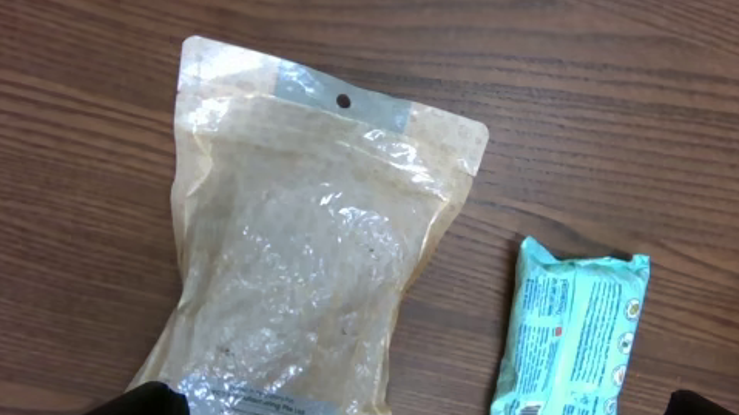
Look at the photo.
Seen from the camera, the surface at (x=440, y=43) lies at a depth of 285 mm.
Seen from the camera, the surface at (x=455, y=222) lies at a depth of 287 mm.
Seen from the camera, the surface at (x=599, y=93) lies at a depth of 289 mm.
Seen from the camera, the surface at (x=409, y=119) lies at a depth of 261 mm.
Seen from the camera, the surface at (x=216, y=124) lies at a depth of 258 mm.
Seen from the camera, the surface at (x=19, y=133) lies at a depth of 278 mm.
